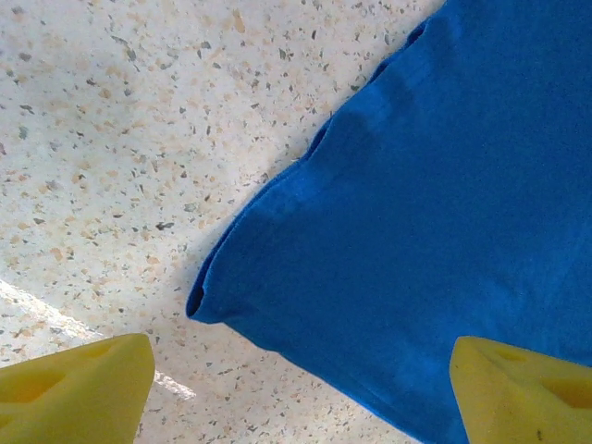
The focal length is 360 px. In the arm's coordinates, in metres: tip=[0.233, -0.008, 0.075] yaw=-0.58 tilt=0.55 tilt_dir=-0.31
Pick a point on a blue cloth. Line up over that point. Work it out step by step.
Blue cloth: at (428, 224)
Where the gripper would land: (225, 267)
Gap right in the image ≈ 0.118 m
Gap up in the image ≈ -0.004 m
Image right, in the arm's axes = (cos(yaw), sin(yaw)) = (cos(-0.58), sin(-0.58)) = (0.836, -0.548)
Image up, in the arm's axes = (-sin(yaw), cos(yaw)) = (0.548, 0.836)
Move = gap right × image right + gap up × image up = 0.118 × (0.836, -0.548) + (-0.004) × (0.548, 0.836) = (0.096, -0.068) m
Goal = tip + move = (0.233, -0.008) + (0.096, -0.068) = (0.329, -0.076) m
Length of the move = √(0.096² + (-0.068)²) = 0.118 m
Lined up already (within 0.02 m)? 0.118 ≥ 0.02, so no
